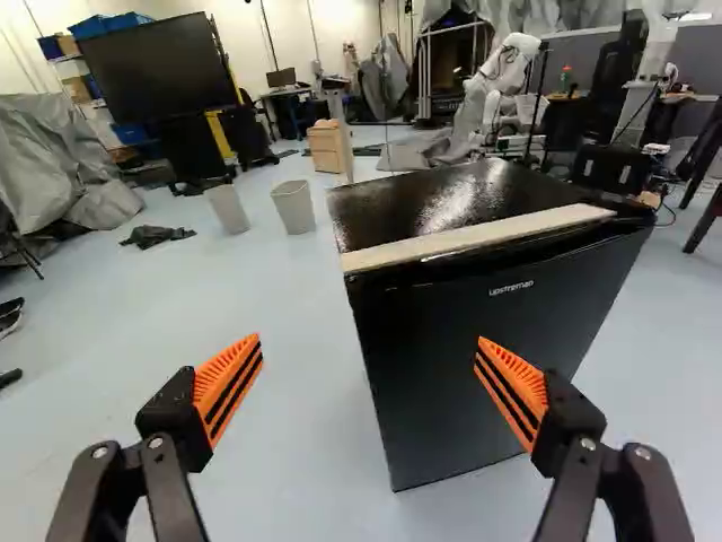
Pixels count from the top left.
The range from the camera to the surface at (x=416, y=67) is 17 feet.
From the camera's viewpoint, the closer of the surface at (x=386, y=479) and the surface at (x=336, y=147) is the surface at (x=386, y=479).
In camera coordinates, the surface at (x=672, y=342) has a depth of 4 feet.
From the camera's viewpoint, the closer of the surface at (x=283, y=241) and the surface at (x=143, y=223) is the surface at (x=283, y=241).
The surface at (x=336, y=147) and the surface at (x=672, y=342) are 11 feet apart.
